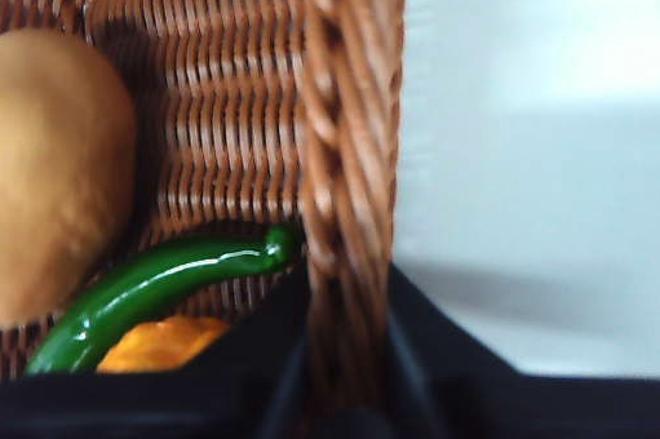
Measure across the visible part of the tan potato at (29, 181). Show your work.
Actual span ≈ 8.8 cm
Edges: (29, 29), (29, 323)
Span in pixels = 323 - 29 = 294 px
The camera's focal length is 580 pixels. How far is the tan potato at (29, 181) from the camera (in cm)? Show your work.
Distance from the camera = focal length · actual span / span in pixels = 580 · 8.8 / 294 = 17.4 cm
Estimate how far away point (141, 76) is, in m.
0.207
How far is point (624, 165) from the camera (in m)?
0.154
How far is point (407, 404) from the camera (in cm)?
9.1
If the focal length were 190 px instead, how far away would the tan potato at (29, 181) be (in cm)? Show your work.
Distance from the camera = focal length · actual span / span in pixels = 190 · 8.8 / 294 = 5.7 cm
